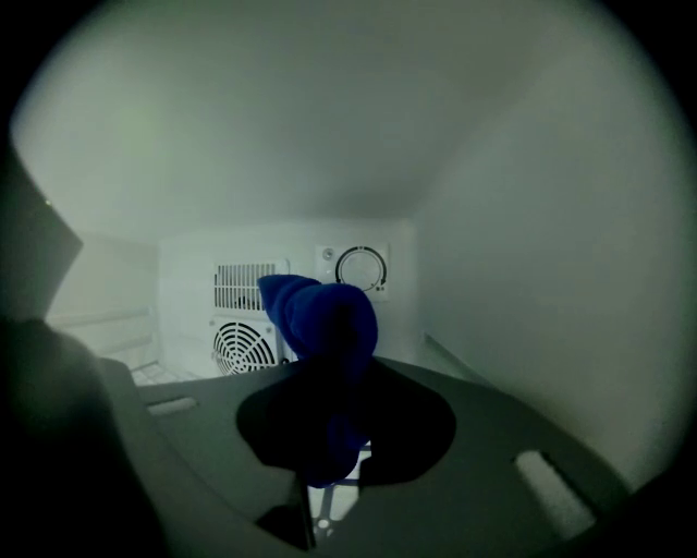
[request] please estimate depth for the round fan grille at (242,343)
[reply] About 0.143 m.
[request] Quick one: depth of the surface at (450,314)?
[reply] 0.090 m, roughly.
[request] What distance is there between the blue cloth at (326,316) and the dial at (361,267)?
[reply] About 0.065 m.
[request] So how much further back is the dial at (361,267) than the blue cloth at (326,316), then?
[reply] Roughly 0.052 m.
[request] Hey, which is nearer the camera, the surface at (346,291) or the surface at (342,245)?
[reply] The surface at (346,291), by the look of it.
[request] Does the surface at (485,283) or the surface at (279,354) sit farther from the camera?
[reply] The surface at (279,354) lies farther out.
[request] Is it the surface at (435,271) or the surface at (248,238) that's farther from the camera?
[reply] The surface at (248,238).
